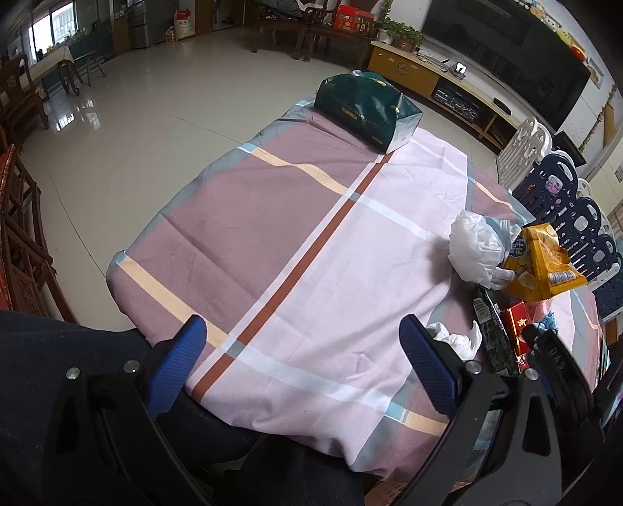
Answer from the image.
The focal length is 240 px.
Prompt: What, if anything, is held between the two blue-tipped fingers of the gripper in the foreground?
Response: Nothing; the gripper is open.

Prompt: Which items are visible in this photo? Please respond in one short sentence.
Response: A cloth-covered table with bags and packages on it, stacked plastic chairs, wooden furniture, a television and some plants are visible.

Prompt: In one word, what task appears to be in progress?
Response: Tidying

Prompt: How far is point column 355, row 250 away from the dark green gift bag located at column 366, row 109? I need it in cm. Just the number.
Response: 22.4

